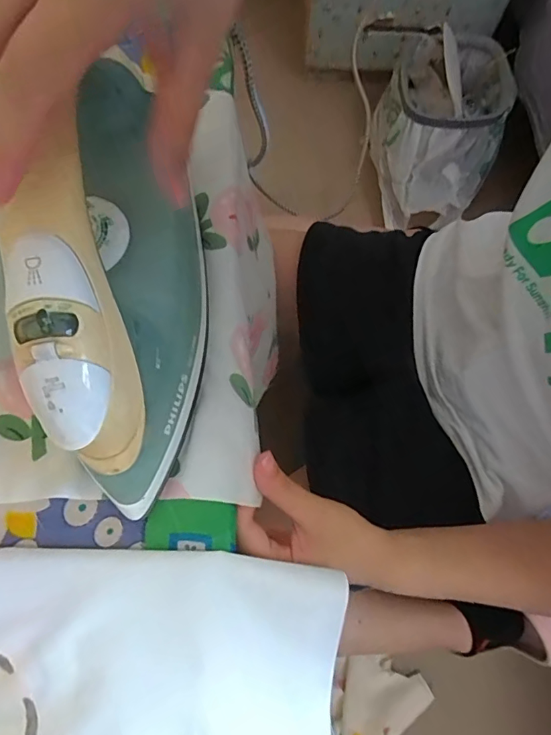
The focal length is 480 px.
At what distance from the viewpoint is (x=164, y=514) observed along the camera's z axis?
26.2cm

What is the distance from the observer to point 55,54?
5.60 inches

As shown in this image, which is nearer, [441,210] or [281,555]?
[281,555]

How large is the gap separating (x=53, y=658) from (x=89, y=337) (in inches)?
6.25

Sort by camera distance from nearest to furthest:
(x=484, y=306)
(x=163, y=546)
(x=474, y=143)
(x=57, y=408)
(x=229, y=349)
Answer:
(x=57, y=408)
(x=163, y=546)
(x=229, y=349)
(x=484, y=306)
(x=474, y=143)

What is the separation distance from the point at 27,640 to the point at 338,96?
91.1cm

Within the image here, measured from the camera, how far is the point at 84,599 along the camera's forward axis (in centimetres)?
23.4

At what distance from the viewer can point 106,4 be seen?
0.145 m

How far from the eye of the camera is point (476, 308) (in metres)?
0.411

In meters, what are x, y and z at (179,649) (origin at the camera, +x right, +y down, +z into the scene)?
(-0.047, 0.138, 0.233)

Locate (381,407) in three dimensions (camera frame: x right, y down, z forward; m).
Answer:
(0.109, 0.041, 0.490)

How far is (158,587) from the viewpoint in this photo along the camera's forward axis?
0.241m

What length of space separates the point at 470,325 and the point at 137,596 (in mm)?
331

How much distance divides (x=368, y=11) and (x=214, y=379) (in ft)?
2.725

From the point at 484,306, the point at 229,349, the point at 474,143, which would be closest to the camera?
the point at 229,349

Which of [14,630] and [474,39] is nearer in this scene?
[14,630]

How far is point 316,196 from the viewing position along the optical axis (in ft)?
2.954

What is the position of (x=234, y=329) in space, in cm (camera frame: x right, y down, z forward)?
(-2.5, -2.3, 29.5)

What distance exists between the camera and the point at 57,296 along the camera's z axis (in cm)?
17.6

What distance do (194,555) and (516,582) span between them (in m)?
0.228

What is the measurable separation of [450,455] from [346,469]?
100 millimetres

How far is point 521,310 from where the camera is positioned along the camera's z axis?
15.17 inches

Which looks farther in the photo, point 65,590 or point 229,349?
point 229,349
